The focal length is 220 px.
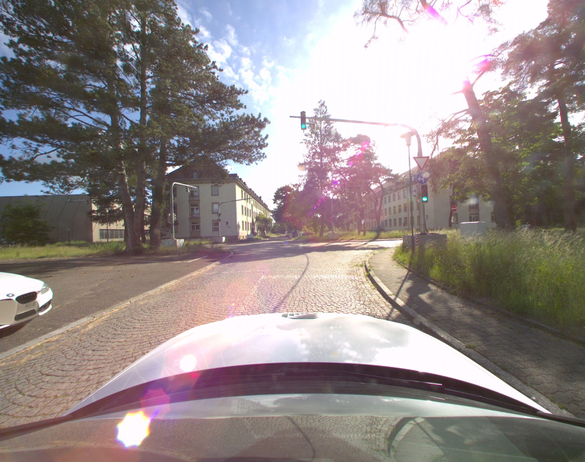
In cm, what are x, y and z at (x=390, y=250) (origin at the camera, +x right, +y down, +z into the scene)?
(670, 143, 1558)

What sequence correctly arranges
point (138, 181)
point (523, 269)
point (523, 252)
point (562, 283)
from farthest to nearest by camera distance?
1. point (138, 181)
2. point (523, 252)
3. point (523, 269)
4. point (562, 283)

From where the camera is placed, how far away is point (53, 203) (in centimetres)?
4323

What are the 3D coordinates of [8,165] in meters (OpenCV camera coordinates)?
(-13.11, -2.90, 9.96)

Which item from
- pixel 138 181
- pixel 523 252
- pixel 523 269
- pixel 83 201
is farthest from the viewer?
pixel 83 201

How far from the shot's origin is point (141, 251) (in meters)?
15.4

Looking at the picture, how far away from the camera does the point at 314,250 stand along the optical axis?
17389 millimetres

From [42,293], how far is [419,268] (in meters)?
8.90

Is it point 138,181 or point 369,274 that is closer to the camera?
point 369,274

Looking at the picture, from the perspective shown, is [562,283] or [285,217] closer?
[562,283]

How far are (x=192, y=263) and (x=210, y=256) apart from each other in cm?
252

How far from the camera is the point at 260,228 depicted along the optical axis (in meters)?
63.0

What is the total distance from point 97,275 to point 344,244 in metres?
20.0

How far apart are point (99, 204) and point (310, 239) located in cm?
3397

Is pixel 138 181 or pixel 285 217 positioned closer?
pixel 138 181

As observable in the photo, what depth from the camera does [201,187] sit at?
4359 centimetres

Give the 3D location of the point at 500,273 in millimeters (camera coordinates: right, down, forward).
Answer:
(4350, 933, 4677)

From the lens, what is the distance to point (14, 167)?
31.9 feet

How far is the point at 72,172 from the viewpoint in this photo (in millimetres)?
10123

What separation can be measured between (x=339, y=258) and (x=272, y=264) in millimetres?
3809

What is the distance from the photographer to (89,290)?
20.6 ft

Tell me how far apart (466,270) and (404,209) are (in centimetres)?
5678

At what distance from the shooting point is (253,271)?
341 inches
